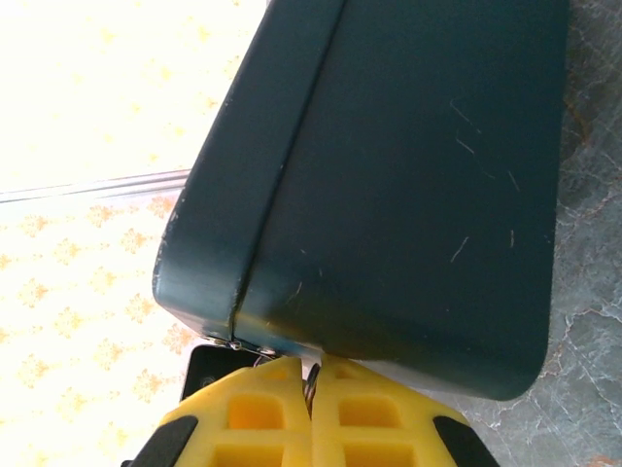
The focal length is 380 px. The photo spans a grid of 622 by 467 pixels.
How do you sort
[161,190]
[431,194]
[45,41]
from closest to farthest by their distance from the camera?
1. [431,194]
2. [45,41]
3. [161,190]

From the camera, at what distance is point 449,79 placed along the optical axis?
0.091 m

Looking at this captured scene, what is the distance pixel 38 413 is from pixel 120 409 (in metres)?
0.128

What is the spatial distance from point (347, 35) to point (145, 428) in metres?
0.746

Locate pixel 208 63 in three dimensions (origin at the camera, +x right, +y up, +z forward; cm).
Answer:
(-16.4, 25.7, 58.3)

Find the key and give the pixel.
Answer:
(309, 382)

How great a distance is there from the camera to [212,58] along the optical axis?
0.577 m

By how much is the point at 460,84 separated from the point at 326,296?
0.062m

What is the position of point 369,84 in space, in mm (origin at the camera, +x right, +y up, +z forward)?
(12, 32, 84)

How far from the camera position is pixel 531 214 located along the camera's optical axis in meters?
0.087

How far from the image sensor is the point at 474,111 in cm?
9.1

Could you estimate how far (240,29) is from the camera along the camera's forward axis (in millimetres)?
541

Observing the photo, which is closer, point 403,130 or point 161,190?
point 403,130

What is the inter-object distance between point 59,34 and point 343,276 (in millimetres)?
592

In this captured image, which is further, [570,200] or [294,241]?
[570,200]

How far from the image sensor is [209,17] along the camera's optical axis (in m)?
0.513

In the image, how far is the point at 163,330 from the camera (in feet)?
2.352

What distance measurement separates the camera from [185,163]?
807mm
